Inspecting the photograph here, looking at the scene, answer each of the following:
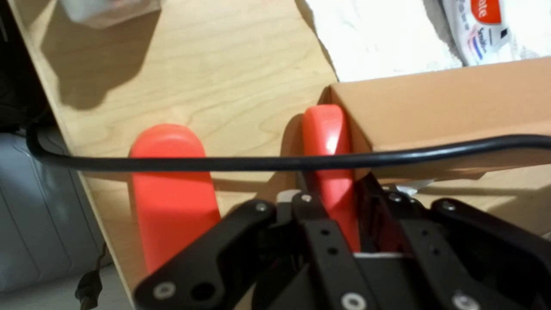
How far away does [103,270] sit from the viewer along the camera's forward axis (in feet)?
2.457

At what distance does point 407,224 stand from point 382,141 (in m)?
0.043

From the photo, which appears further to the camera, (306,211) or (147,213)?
(147,213)

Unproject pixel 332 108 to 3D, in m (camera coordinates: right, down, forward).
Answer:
(0.028, -0.025, 0.163)

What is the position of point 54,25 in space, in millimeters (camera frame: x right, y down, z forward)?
(-92, -54, 130)

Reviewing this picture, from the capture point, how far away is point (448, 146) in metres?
0.123

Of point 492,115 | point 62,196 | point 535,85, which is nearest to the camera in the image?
point 492,115

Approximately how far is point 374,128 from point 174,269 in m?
0.102

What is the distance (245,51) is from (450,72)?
12.2 centimetres

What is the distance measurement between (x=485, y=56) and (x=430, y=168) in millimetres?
122

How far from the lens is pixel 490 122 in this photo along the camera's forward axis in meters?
0.139

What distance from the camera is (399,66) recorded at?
197mm

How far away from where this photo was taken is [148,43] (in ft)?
0.474

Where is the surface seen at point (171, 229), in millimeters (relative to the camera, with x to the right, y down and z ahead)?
(-52, 36, 154)

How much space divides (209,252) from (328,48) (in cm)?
13.1

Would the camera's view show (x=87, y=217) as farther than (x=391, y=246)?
Yes

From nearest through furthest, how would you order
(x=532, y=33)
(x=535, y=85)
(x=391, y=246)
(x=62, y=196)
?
(x=391, y=246) < (x=535, y=85) < (x=532, y=33) < (x=62, y=196)

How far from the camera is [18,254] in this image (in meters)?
0.653

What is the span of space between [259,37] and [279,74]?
22 millimetres

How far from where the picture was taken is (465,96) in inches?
6.33

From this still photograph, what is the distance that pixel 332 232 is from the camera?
9.8 cm

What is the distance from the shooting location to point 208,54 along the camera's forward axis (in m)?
0.156
